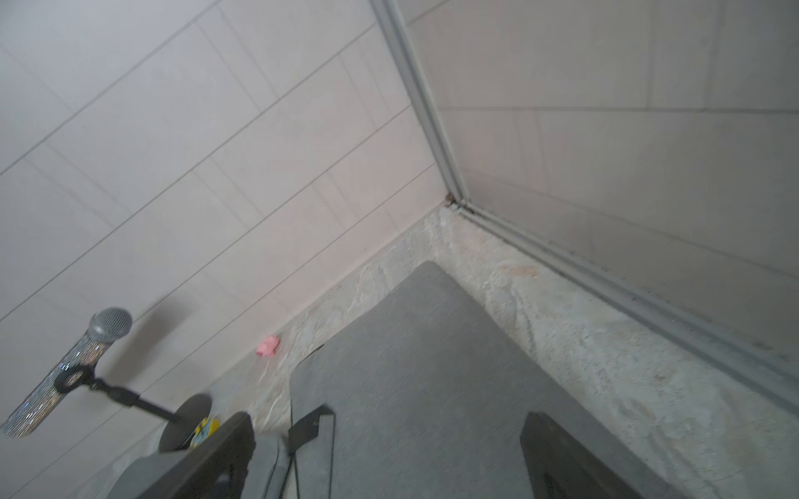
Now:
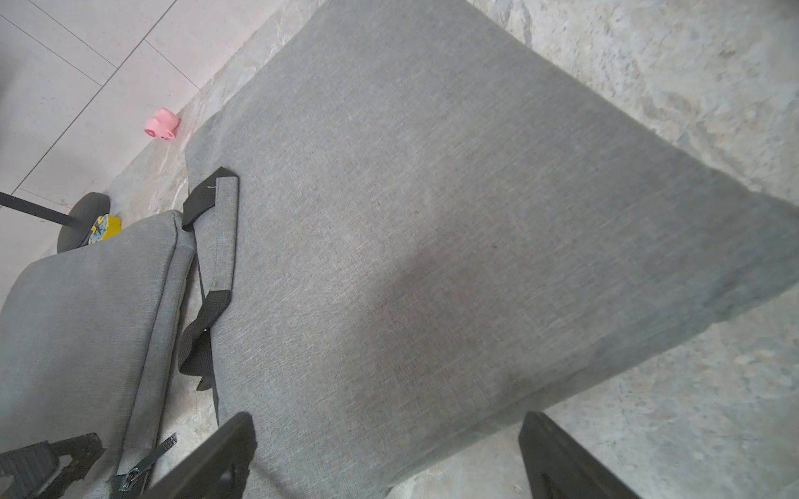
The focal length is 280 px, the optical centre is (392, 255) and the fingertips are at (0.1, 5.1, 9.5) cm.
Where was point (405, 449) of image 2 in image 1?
out of view
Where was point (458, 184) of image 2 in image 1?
[502, 462]
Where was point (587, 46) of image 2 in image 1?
[571, 351]
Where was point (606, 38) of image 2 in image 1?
[582, 348]
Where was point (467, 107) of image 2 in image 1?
[500, 399]
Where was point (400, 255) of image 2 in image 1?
out of view
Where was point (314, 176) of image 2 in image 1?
[396, 430]
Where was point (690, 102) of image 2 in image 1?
[647, 409]
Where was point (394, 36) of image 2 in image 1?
[445, 332]
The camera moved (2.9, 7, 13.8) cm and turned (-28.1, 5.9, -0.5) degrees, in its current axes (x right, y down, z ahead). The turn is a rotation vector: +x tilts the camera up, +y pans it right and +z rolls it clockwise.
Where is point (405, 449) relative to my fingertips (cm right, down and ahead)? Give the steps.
Same point in image 1: out of view, so can't triangulate
Depth by eye ≈ 16.0 cm
Right of the camera ≈ 0.7 cm
Down from the camera ≈ 10.3 cm
Offset = (right, down, depth) - fingertips = (0.7, 10.3, 16.0) - (0.1, 5.1, 9.5) = (0.6, 5.2, 6.5) cm
Between the fingers? no
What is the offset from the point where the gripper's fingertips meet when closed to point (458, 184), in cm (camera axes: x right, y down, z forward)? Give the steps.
Same point in image 1: (502, 462)
Lens distortion: small, but non-square pixels can throw off triangulation
Depth by eye ≈ 17.4 cm
Right of the camera ≈ 4.1 cm
Down from the camera ≈ -4.2 cm
Offset = (right, down, depth) - fingertips = (4.1, -4.2, 17.4) - (0.1, 5.1, 9.5) = (4.0, -9.3, 7.9) cm
Between the fingers? no
